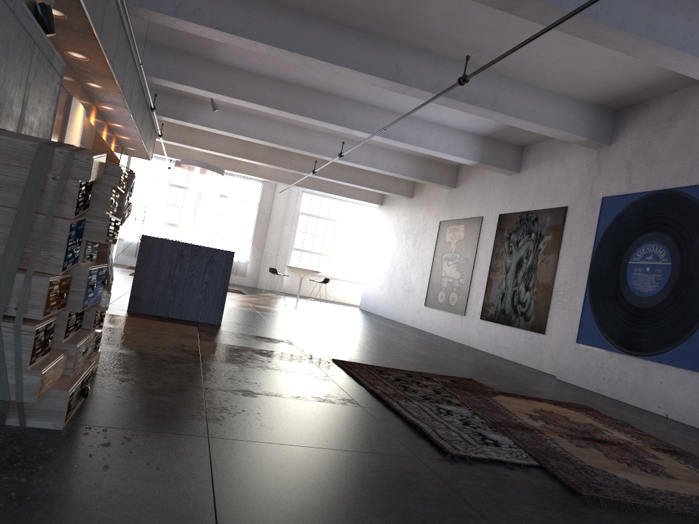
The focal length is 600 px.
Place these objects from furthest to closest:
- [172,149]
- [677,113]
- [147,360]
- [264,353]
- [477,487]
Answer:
[172,149] → [677,113] → [264,353] → [147,360] → [477,487]

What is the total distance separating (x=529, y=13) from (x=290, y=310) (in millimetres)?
8746

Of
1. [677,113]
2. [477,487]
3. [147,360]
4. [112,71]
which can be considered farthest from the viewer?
[677,113]

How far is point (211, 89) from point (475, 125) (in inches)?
178

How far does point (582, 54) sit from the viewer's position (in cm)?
707

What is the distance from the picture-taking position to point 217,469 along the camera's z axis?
2513 mm

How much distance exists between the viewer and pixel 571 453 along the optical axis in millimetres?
3938

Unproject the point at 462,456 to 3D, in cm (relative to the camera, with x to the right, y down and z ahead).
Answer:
(49, 101, 336)

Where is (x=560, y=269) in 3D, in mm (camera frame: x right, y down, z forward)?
(2973, -97, 9687)

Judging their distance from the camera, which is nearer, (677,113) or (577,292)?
(677,113)

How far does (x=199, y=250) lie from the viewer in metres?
7.65

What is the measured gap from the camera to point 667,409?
6.86 m

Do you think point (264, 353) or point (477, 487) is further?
point (264, 353)

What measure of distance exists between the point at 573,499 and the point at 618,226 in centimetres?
595

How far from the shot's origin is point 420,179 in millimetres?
14059

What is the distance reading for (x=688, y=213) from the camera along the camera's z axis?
707cm

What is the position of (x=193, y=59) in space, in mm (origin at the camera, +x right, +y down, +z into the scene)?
(-2930, -3472, 9734)

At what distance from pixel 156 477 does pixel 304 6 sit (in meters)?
6.28

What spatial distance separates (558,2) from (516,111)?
3160mm

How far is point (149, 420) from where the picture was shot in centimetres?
302

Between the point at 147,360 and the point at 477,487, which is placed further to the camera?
the point at 147,360

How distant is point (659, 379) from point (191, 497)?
6.30m

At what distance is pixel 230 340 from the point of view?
21.3 feet
